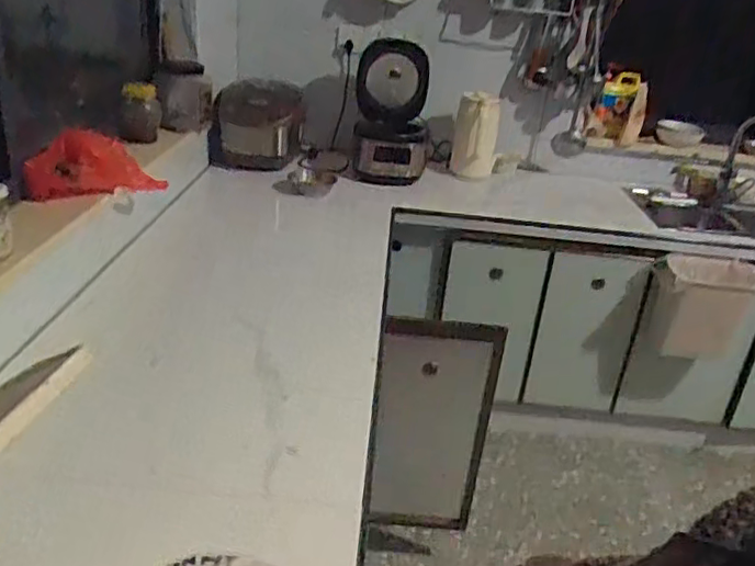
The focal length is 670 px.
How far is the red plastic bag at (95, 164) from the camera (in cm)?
135.4
